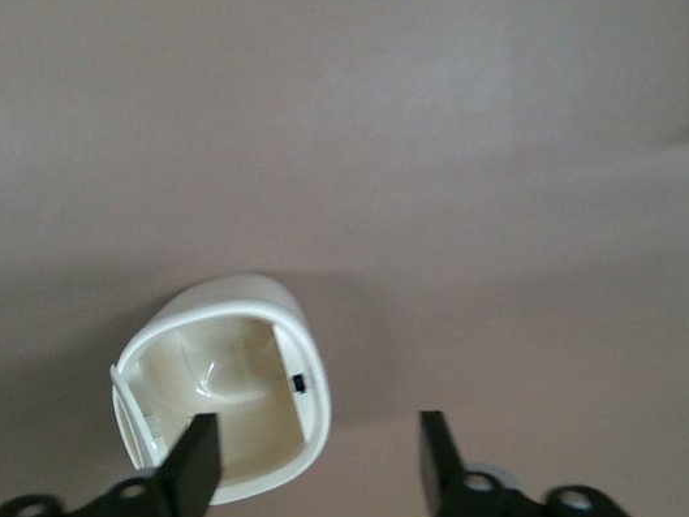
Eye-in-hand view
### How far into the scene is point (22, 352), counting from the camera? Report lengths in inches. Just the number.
16.9

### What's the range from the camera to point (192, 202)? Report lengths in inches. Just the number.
16.7

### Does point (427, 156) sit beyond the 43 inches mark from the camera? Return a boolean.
False

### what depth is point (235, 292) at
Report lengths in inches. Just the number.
14.0

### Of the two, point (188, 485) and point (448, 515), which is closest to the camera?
point (448, 515)

